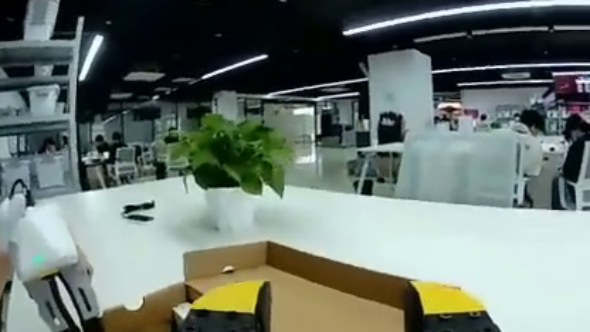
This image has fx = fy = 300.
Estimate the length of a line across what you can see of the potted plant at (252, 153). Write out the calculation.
Real size ~ 25.7 cm
Endpoints: (202, 186), (281, 136)
Size in the image = sqrt((281 - 202)**2 + (186 - 136)**2) = 93 px
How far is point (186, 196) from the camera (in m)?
1.222
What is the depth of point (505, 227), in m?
0.676
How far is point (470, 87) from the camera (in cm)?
469.5
